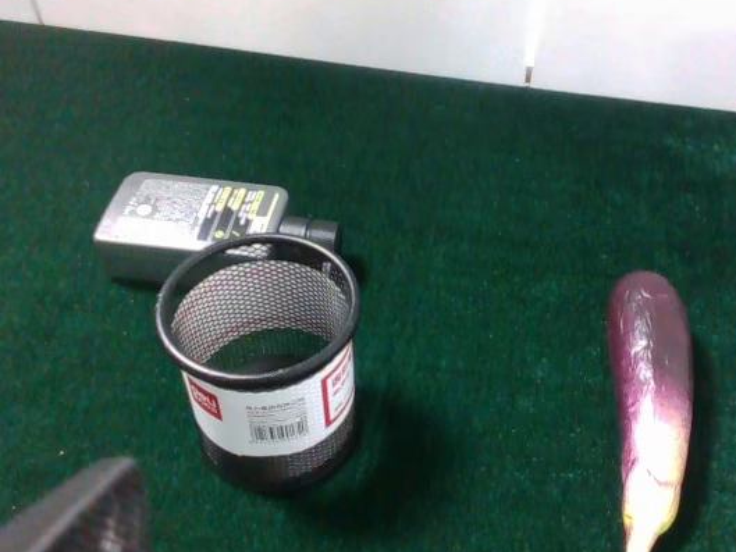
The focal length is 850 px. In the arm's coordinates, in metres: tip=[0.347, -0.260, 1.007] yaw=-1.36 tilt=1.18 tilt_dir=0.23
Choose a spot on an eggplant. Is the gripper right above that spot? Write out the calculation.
Eggplant: pixel (653, 390)
Where the gripper would land: below the image
Gap right in the image ~ 0.106 m
Gap up in the image ~ 0.203 m
Image right, in the arm's axes = (cos(yaw), sin(yaw)) = (cos(-1.36), sin(-1.36)) = (0.209, -0.978)
Image up, in the arm's axes = (-sin(yaw), cos(yaw)) = (0.978, 0.209)
Move = gap right * image right + gap up * image up = 0.106 * (0.209, -0.978) + 0.203 * (0.978, 0.209) = (0.221, -0.061) m
New position = tip + move = (0.347, -0.260) + (0.221, -0.061) = (0.568, -0.321) m
Distance to move = sqrt(0.221**2 + (-0.061)**2) = 0.229 m
Lined up (within 0.02 m)? 0.229 >= 0.02, so no
